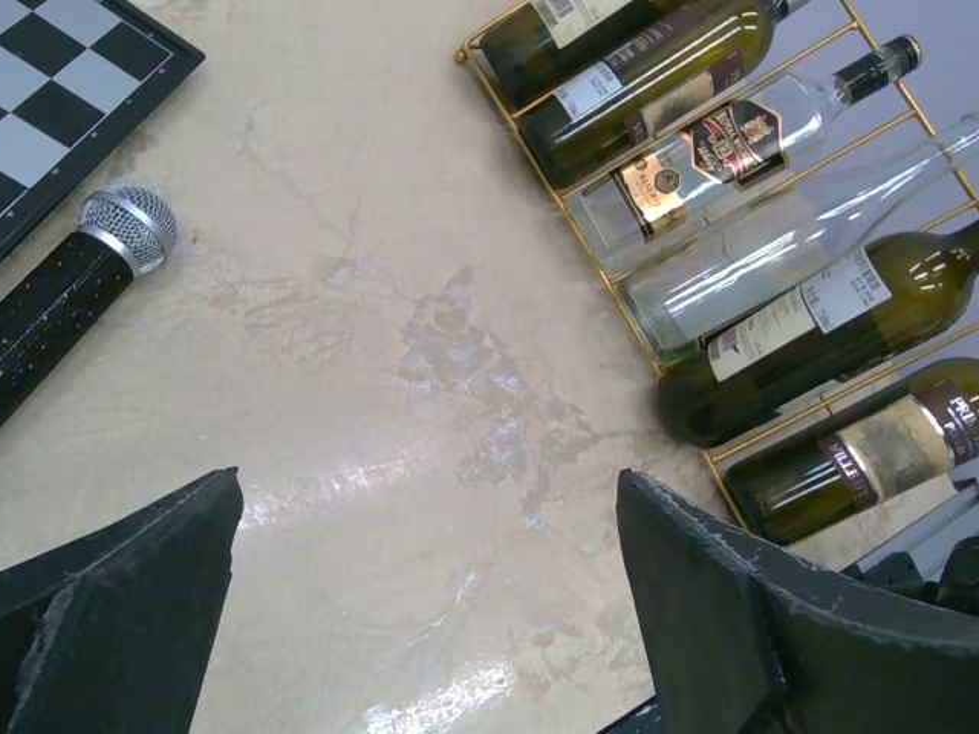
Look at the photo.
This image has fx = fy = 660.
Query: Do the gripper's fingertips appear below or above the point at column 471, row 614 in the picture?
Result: The gripper's fingertips appear above the point at column 471, row 614 in the picture.
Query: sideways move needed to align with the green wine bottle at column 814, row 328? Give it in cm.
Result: Estimate: 26.7 centimeters right.
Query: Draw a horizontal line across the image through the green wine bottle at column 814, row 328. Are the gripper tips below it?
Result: Yes.
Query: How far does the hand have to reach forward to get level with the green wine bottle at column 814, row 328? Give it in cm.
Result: 26.3 centimeters in the pointing direction.
